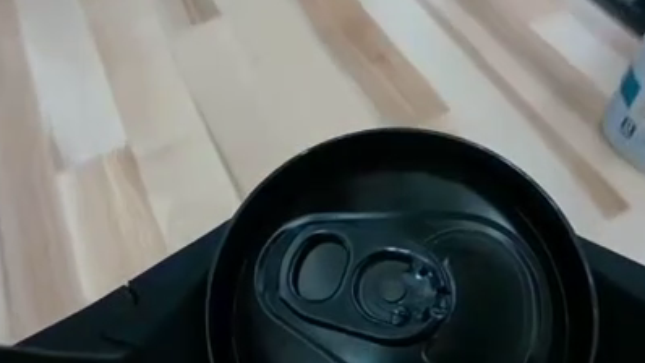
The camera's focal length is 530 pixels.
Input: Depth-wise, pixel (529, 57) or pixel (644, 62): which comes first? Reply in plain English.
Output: Going with pixel (644, 62).
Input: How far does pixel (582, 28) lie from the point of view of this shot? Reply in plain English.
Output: Roughly 36.2 cm.
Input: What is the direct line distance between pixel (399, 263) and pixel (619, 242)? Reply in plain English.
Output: About 23.3 cm.
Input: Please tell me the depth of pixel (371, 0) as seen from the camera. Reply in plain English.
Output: About 39.2 cm from the camera.
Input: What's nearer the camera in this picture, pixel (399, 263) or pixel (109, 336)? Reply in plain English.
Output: Pretty sure it's pixel (109, 336).
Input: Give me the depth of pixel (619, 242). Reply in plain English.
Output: 26.8 cm or so.
